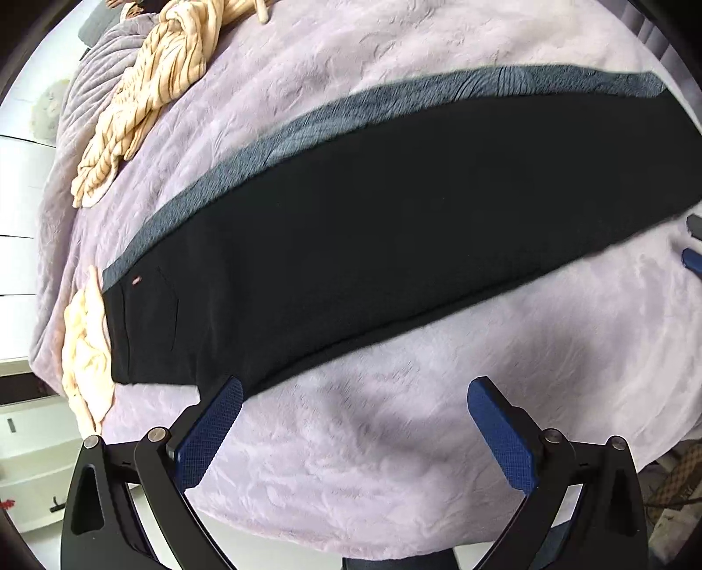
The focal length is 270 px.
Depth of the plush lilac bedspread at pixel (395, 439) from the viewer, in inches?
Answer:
6.0 in
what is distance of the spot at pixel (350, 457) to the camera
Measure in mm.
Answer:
164 mm
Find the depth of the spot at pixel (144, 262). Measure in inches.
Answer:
10.0 in
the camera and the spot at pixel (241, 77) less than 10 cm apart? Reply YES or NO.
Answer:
NO
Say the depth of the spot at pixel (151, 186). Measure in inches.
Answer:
10.5 in
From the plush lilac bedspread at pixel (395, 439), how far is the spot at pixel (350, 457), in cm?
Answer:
3.7 cm
